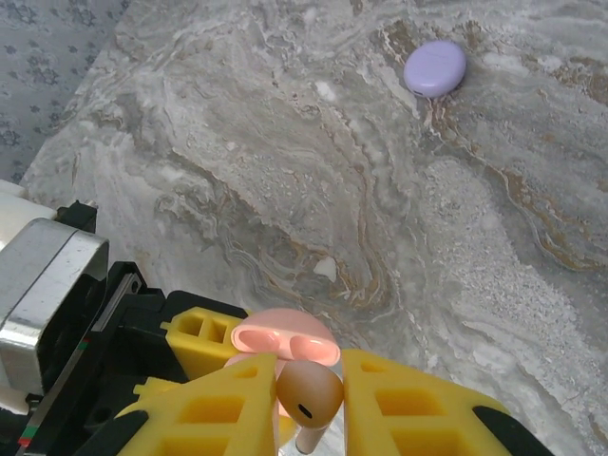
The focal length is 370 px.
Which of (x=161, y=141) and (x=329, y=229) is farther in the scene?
(x=161, y=141)

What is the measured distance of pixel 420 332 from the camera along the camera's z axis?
261 millimetres

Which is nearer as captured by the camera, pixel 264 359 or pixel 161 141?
pixel 264 359

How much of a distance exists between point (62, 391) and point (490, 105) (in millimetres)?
325

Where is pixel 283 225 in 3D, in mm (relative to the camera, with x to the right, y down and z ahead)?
(-20, -3, 337)

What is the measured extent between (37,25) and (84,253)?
64.3cm

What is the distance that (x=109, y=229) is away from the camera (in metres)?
0.437

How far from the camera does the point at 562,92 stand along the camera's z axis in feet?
0.890

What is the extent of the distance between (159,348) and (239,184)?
0.756 feet

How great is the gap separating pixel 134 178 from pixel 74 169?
13.0 cm

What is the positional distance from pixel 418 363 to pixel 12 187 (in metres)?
0.245

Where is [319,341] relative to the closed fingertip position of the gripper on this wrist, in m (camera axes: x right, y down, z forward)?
(0.005, 0.012, 0.061)

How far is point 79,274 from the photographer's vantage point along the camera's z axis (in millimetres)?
109

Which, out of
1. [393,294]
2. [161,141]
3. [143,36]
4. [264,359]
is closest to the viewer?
[264,359]

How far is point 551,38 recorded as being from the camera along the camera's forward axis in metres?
0.288

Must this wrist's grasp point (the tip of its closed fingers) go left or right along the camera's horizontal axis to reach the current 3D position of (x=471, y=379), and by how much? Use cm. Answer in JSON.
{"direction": "right", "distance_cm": 10.7}

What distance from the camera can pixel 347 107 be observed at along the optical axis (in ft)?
1.144

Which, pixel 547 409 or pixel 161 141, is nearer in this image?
pixel 547 409

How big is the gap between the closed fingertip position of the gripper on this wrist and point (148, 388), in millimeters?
84

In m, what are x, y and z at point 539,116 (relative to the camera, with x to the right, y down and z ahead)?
(0.174, -0.083, 0.273)

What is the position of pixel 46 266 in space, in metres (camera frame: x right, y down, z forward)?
(-0.076, 0.011, 0.107)

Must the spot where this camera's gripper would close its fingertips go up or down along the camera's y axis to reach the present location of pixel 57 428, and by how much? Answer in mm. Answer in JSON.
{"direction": "down", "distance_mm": 35}

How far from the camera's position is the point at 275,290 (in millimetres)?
319

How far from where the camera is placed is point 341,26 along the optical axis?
38.6cm

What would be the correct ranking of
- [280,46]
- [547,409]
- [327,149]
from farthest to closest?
[280,46] → [327,149] → [547,409]

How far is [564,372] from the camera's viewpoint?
0.721 feet

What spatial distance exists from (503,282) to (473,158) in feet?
0.319
